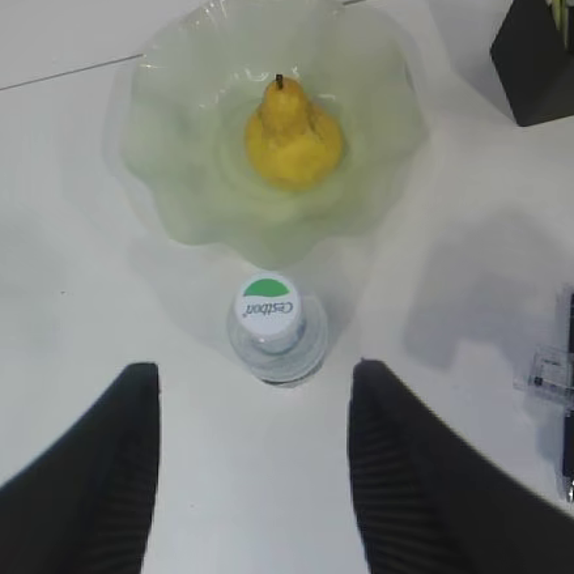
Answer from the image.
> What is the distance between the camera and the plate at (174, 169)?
49.1 cm
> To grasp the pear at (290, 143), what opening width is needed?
7.2 cm
